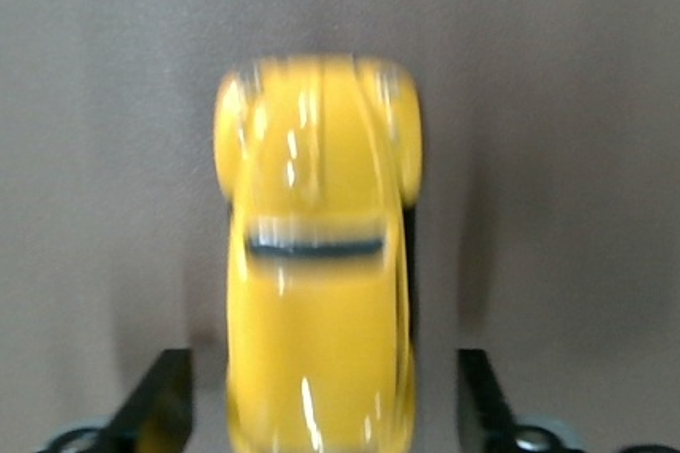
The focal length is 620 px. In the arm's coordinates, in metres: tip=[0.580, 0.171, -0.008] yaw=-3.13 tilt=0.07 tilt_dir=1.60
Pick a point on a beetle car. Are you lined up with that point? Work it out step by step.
Beetle car: pixel (316, 134)
Where the gripper would land: (323, 373)
Gap right in the image ≈ 0.003 m
Gap up in the image ≈ 0.070 m
Image right, in the arm's axes = (cos(yaw), sin(yaw)) = (cos(-3.13), sin(-3.13)) = (-1.000, -0.012)
Image up, in the arm's axes = (-sin(yaw), cos(yaw)) = (0.012, -1.000)
Move = gap right × image right + gap up × image up = 0.003 × (-1.000, -0.012) + 0.070 × (0.012, -1.000) = (-0.002, -0.070) m
Target = tip + move = (0.580, 0.171) + (-0.002, -0.070) = (0.578, 0.101) m
Length of the move = √((-0.002)² + (-0.070)²) = 0.070 m
Lined up (within 0.02 m)? 0.070 ≥ 0.02, so no
